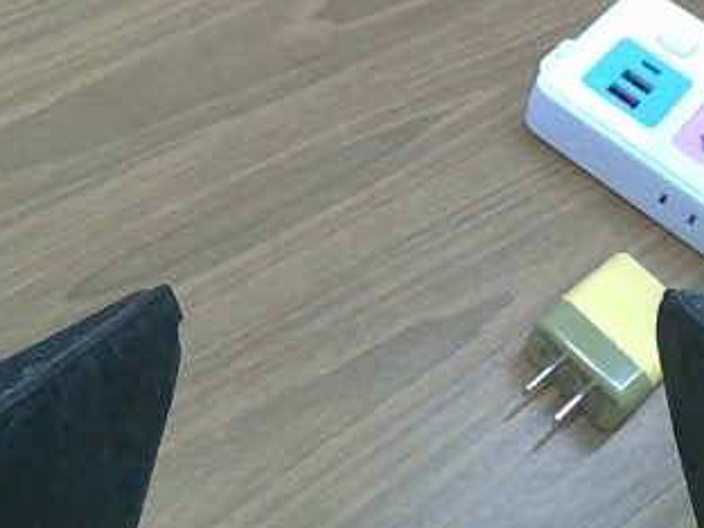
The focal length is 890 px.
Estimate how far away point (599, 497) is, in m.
0.282
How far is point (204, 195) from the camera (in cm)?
32.4
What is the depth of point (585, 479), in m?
0.284
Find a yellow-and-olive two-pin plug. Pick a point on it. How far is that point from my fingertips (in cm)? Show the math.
Where the fingertips would meet: pixel (418, 305), depth ≈ 14.9 cm
Yellow-and-olive two-pin plug: pixel (594, 344), depth ≈ 28.1 cm
Ahead = object depth − fingertip depth = 28.1 − 14.9 = 13.2 cm
Right of the fingertips ≈ 5.1 cm
Down from the fingertips ≈ 2.7 cm
Distance = √(ahead² + right² + down²) = √(13.2² + 5.1² + 2.7²) = 14.4 cm
